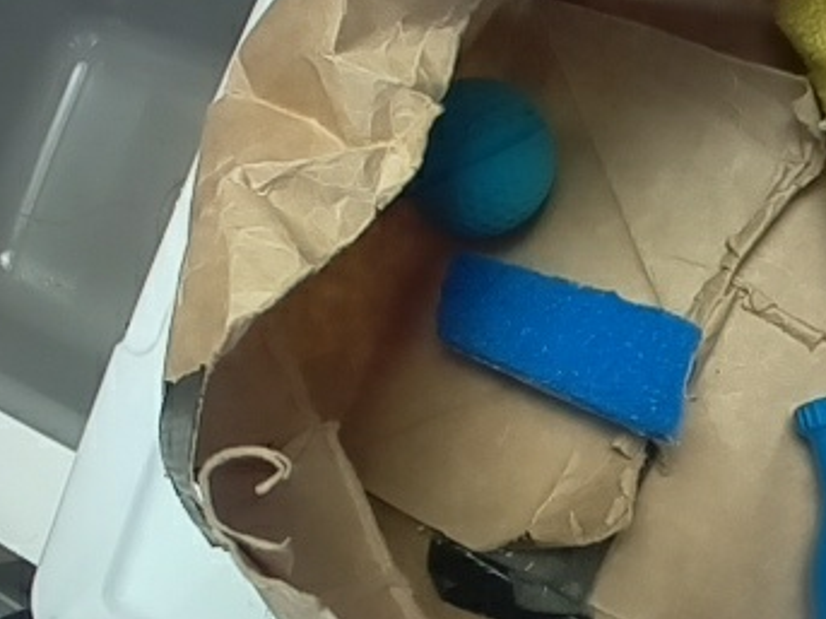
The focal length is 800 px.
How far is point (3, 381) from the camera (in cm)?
29.7
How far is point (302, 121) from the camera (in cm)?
13.2
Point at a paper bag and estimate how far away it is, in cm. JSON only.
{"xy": [692, 124], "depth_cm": 20.8}
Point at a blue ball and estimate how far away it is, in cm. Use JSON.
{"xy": [482, 184], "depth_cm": 19.5}
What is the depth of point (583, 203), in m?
0.214
